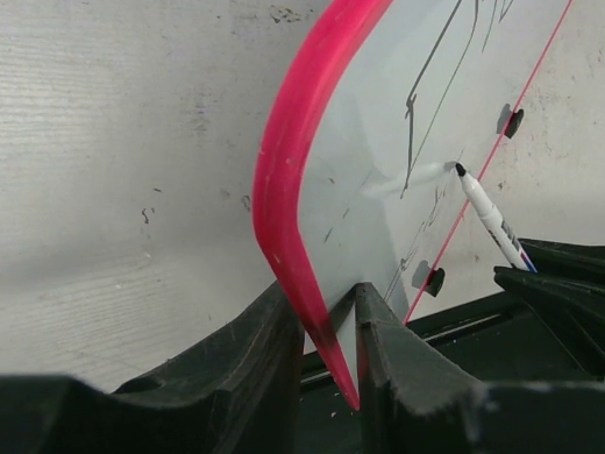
Prompt: Point (8, 89) is how far from the camera?
[1] 25.4 centimeters
[2] 35.9 centimeters
Response: 1

Prompt: Point (233, 134) is how far from the camera?
[1] 14.3 centimeters
[2] 31.2 centimeters
Response: 2

Prompt: Point (364, 269) is how far from the camera?
[1] 26.5 centimeters
[2] 14.8 centimeters
Response: 2

